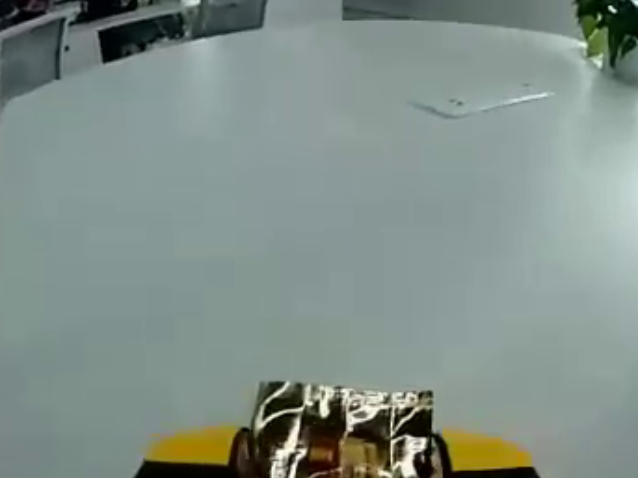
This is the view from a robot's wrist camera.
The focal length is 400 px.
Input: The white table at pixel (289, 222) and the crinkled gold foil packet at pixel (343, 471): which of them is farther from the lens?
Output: the white table
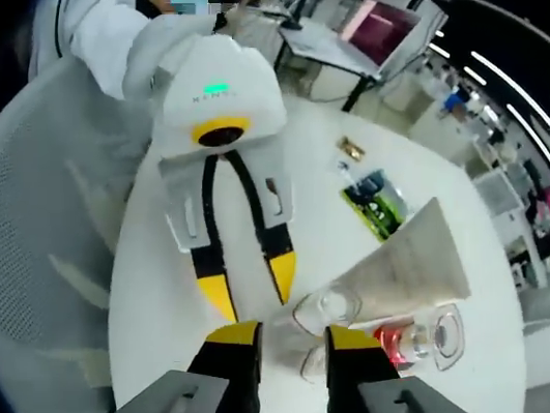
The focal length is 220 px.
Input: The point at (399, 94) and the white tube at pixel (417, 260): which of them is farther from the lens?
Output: the point at (399, 94)
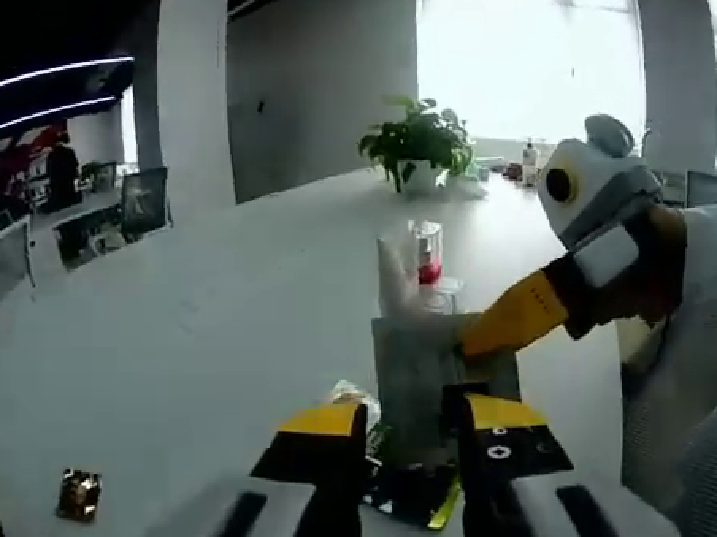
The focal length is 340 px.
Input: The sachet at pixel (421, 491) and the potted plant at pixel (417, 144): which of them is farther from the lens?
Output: the potted plant
